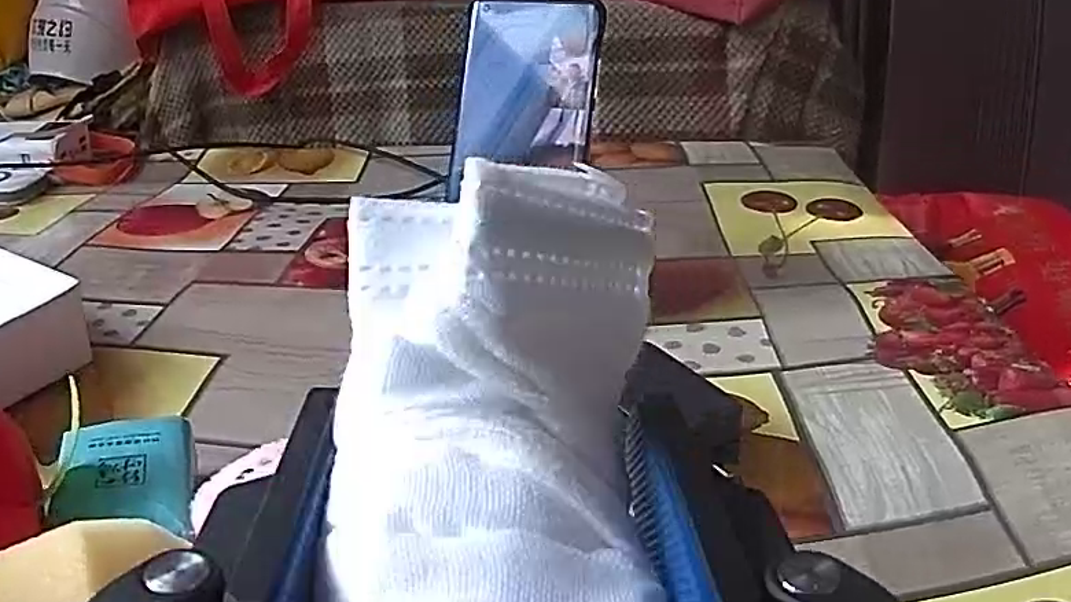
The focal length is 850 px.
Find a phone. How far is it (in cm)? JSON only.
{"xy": [529, 47], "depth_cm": 42.8}
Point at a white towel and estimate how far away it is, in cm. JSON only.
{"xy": [490, 598], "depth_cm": 7.9}
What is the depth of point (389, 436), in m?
0.094
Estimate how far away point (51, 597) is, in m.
0.164
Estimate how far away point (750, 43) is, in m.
0.744
